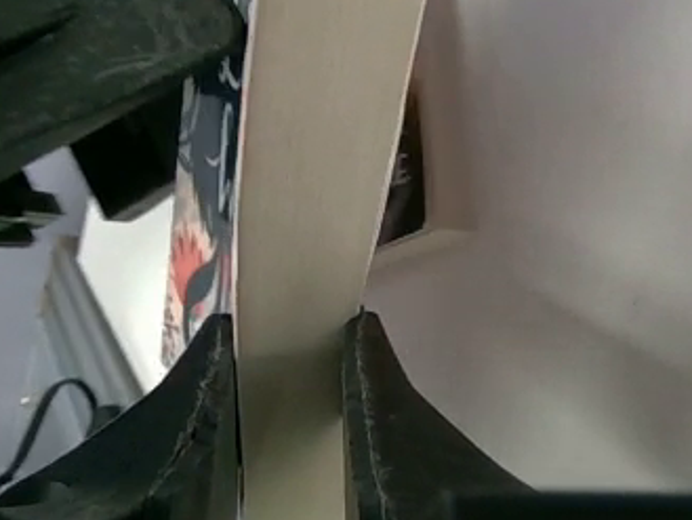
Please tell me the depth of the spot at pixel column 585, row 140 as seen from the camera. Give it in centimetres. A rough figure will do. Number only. 20
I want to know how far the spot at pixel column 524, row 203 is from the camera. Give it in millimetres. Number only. 219
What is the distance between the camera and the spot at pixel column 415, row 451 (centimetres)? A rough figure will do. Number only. 9
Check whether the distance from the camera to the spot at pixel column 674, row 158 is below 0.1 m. no
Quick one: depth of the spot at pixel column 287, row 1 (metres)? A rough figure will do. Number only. 0.10
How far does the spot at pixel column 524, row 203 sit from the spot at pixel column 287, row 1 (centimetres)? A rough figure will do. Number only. 13
